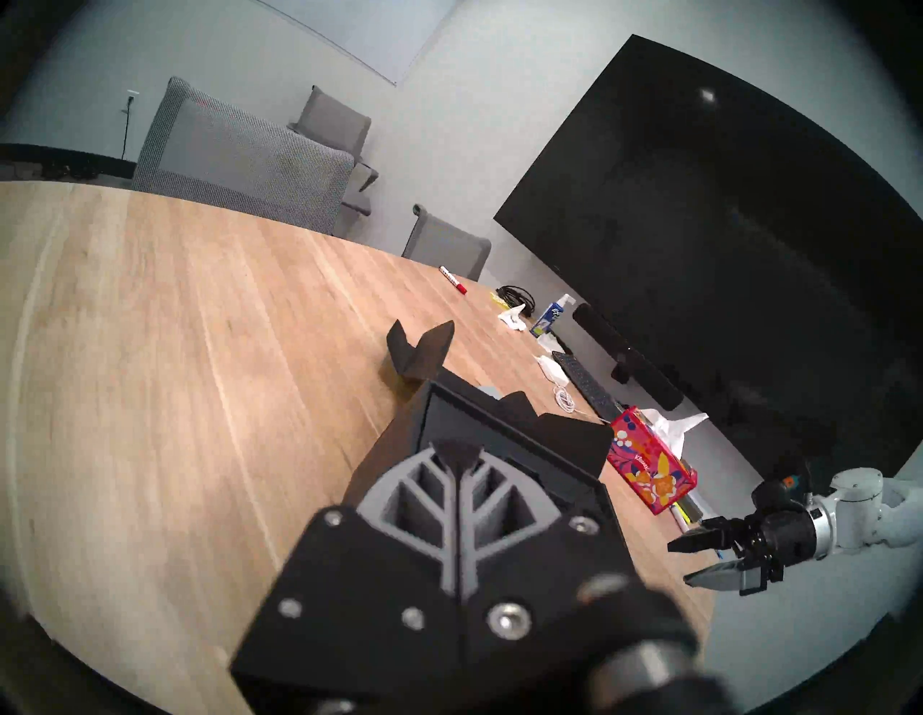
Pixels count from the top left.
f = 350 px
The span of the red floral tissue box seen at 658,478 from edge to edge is 0.120 m.
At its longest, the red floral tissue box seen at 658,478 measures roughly 0.227 m.
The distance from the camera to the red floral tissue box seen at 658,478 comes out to 0.758 m.
